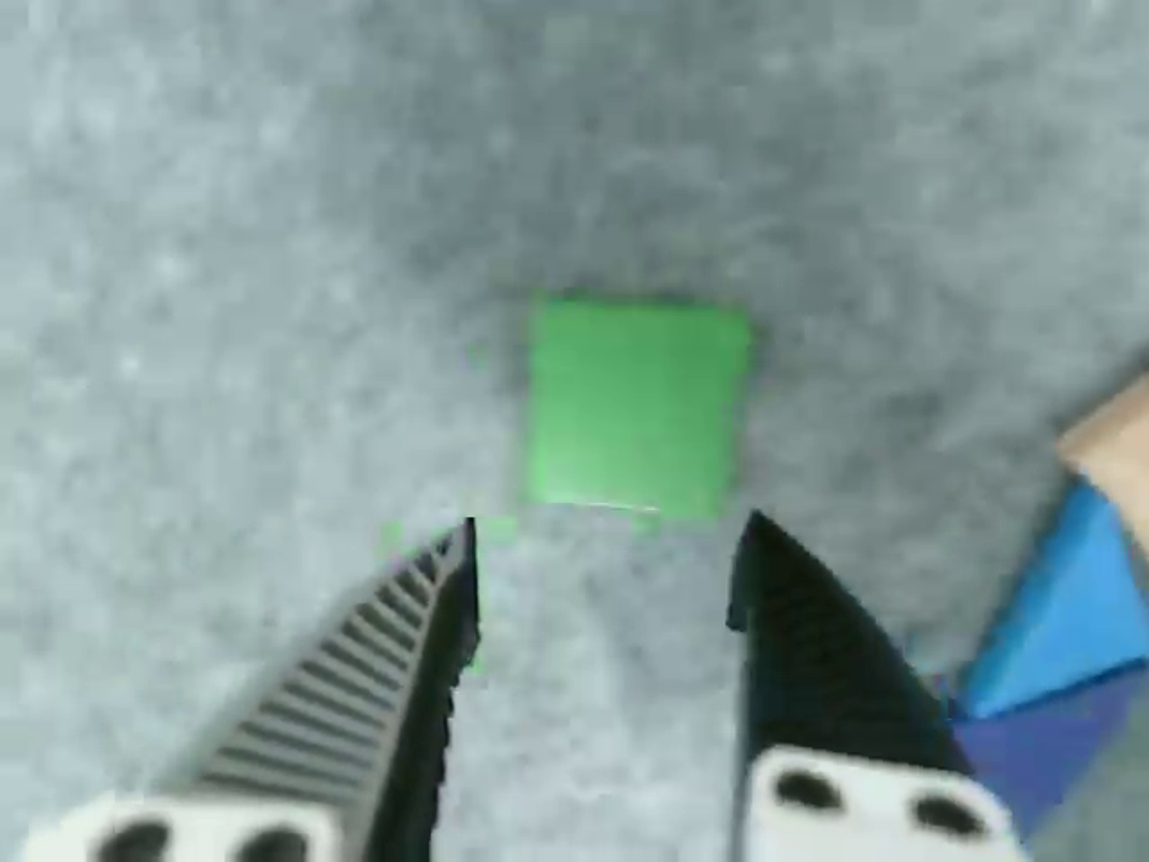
Planning a pinch grasp on the green square: how wide is it in millimeters?
=> 37 mm
Estimate depth: the green square. (Unit: millimeters)
=> 139 mm
